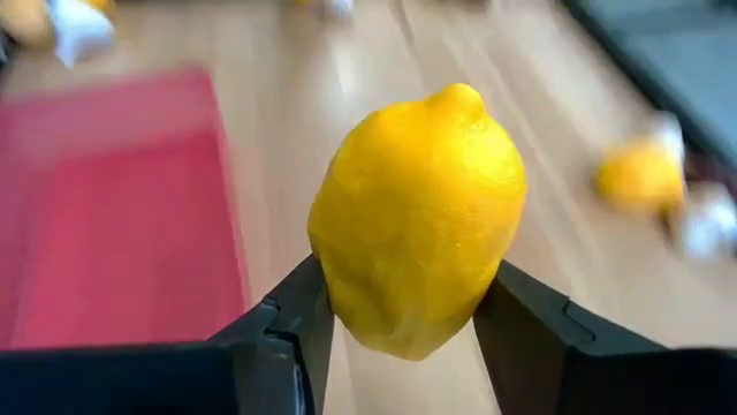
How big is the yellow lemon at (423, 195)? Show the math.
Physical size ≈ 6.1 cm
Opposite edges: (355, 337), (474, 91)
Size in pixels = sqrt((474 - 355)^2 + (337 - 91)^2) = 273 px
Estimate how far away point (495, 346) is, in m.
0.086
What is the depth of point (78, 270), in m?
0.304
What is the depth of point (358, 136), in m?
0.079
